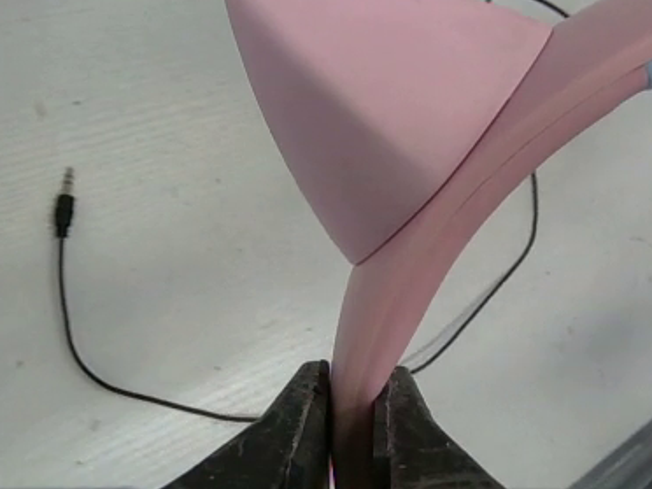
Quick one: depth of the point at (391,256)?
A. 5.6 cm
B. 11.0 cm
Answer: B.
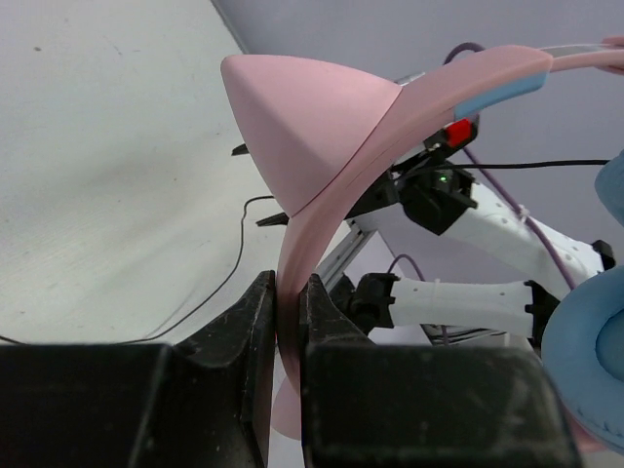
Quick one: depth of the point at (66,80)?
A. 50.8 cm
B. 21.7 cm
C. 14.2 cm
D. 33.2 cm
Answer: A.
